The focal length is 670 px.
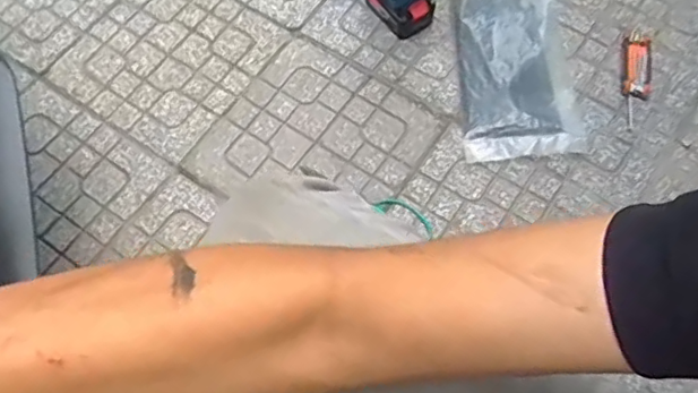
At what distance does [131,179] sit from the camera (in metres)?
1.00

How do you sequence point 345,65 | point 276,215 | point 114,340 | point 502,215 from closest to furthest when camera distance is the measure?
point 114,340
point 276,215
point 502,215
point 345,65

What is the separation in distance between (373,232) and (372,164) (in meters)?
0.55

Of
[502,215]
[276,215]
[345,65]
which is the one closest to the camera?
[276,215]

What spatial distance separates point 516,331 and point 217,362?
0.431ft

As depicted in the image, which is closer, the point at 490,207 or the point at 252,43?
the point at 490,207

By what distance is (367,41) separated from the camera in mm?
1075

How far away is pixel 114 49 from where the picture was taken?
1.09 meters

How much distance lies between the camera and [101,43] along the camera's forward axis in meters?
1.10

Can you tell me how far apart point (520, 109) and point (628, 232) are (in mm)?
729

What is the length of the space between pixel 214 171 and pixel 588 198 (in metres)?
0.54

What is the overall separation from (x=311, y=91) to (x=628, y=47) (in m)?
0.49

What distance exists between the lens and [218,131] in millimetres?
1023

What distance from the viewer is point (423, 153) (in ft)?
3.23

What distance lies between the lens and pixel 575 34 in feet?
3.42

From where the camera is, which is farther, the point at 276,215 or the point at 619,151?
the point at 619,151

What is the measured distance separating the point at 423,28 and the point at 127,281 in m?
0.86

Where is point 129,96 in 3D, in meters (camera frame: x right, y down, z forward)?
(-0.346, -0.158, 1.059)

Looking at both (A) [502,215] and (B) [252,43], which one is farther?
(B) [252,43]

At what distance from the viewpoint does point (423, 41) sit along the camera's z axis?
1067 millimetres

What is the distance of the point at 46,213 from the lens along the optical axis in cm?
98.5

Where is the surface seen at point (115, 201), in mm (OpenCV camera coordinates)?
(-341, 6, 988)

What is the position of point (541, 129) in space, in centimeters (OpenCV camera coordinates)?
(27.9, -9.7, 96.2)
